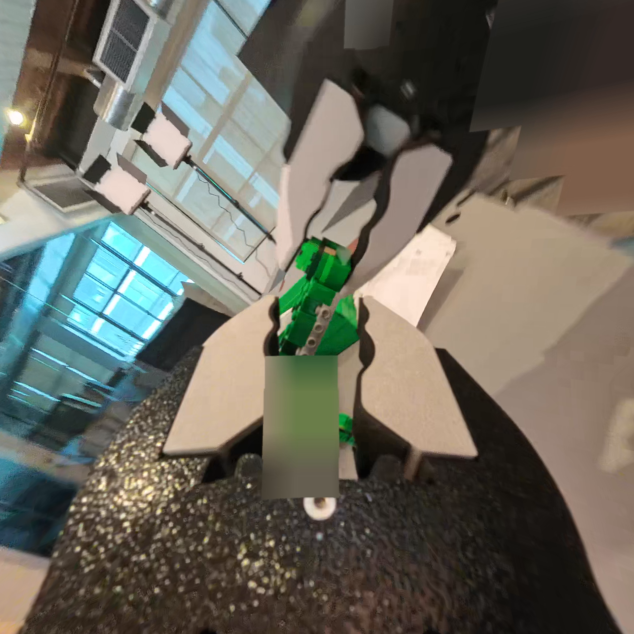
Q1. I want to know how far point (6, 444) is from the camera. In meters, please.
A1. Around 2.656 metres.

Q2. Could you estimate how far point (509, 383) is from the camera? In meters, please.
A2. The depth is 0.284 metres.

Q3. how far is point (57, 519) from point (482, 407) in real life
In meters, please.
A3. That's roughly 4.144 metres.

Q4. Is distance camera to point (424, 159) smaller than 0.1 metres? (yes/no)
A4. no

